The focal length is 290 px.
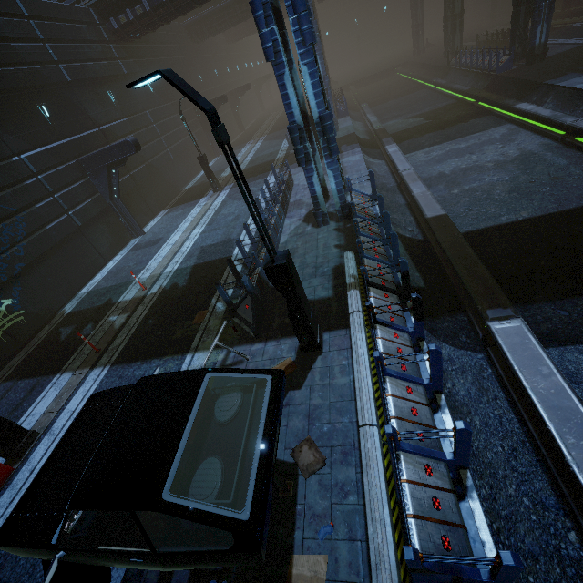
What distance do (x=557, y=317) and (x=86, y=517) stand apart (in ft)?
30.8

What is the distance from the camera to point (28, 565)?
5.19 metres

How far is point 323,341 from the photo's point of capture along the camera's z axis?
6.93 meters

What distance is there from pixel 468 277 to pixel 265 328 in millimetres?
5443

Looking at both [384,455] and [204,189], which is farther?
[204,189]

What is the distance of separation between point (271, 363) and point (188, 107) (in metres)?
30.8

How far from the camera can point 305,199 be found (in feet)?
46.3

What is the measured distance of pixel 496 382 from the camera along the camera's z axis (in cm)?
598

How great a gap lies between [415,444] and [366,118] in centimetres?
2932

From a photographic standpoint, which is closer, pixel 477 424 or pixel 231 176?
pixel 477 424

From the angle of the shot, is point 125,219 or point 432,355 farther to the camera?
point 125,219

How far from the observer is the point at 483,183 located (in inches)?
476

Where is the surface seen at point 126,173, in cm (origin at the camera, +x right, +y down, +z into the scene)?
(-1079, -770, 1903)

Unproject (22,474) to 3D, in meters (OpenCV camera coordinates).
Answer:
(-6.31, 4.28, 6.83)

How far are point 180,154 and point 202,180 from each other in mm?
3576

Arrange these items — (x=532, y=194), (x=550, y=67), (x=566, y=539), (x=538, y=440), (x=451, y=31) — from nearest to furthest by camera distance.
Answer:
(x=566, y=539), (x=538, y=440), (x=532, y=194), (x=550, y=67), (x=451, y=31)

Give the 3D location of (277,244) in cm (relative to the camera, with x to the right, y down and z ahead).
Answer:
(-54, -181, 1122)

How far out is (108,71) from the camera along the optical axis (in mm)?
19203

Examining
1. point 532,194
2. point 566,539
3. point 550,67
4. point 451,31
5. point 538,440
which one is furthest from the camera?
point 451,31

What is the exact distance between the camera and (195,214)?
60.0 ft

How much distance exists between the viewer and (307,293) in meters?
8.51

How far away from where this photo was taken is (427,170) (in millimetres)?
14727

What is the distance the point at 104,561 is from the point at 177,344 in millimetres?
5763
